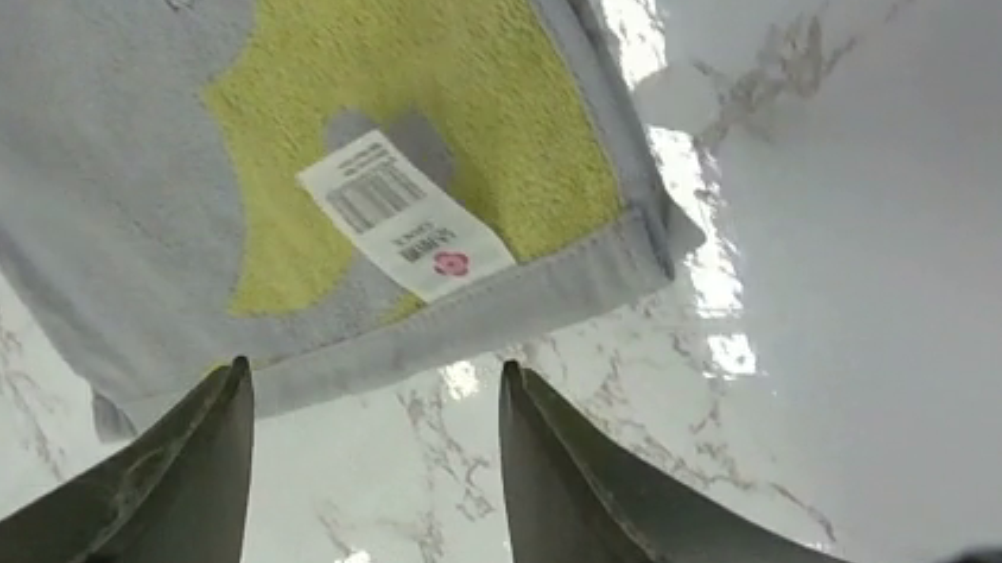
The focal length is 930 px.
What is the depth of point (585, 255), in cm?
20.8
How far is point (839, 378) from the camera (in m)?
0.186
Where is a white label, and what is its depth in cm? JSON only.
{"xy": [392, 210], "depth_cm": 23.5}
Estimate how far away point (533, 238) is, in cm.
21.4
